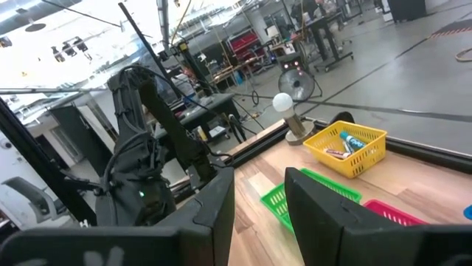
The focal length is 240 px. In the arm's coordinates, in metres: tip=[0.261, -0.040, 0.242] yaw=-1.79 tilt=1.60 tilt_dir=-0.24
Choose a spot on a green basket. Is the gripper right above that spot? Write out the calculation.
Green basket: at (274, 200)
Spot straight below the gripper: below the picture
Gap right in the picture ≈ -0.030 m
Gap up in the picture ≈ 0.305 m
Picture right, in the arm's axes = (cos(yaw), sin(yaw)) = (cos(-1.79), sin(-1.79)) = (-0.217, -0.976)
Picture up, in the arm's axes = (-sin(yaw), cos(yaw)) = (0.976, -0.217)
Move = gap right × picture right + gap up × picture up = -0.030 × (-0.217, -0.976) + 0.305 × (0.976, -0.217) = (0.304, -0.037) m
New position = tip + move = (0.261, -0.040) + (0.304, -0.037) = (0.565, -0.077) m
Length of the move = √(0.304² + (-0.037)²) = 0.306 m
Lined up (within 0.02 m)? 0.306 ≥ 0.02, so no
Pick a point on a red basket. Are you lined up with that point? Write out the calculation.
Red basket: at (392, 211)
Spot straight below the gripper: below the picture
Gap right in the picture ≈ 0.119 m
Gap up in the picture ≈ 0.161 m
Picture right, in the arm's axes = (cos(yaw), sin(yaw)) = (cos(-1.79), sin(-1.79)) = (-0.217, -0.976)
Picture up, in the arm's axes = (-sin(yaw), cos(yaw)) = (0.976, -0.217)
Move = gap right × picture right + gap up × picture up = 0.119 × (-0.217, -0.976) + 0.161 × (0.976, -0.217) = (0.131, -0.151) m
New position = tip + move = (0.261, -0.040) + (0.131, -0.151) = (0.392, -0.191) m
Length of the move = √(0.131² + (-0.151)²) = 0.200 m
Lined up (within 0.02 m)? 0.200 ≥ 0.02, so no
